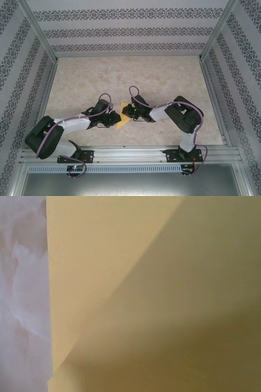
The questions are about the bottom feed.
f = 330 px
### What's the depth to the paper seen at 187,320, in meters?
Depth: 0.069 meters.

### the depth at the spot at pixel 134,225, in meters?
It's about 0.075 meters away.

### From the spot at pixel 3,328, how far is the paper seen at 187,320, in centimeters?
8.5 centimeters

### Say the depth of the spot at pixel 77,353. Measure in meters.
Depth: 0.094 meters.

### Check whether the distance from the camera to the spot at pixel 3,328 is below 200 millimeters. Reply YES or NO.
YES.

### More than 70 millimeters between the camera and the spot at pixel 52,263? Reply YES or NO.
YES.

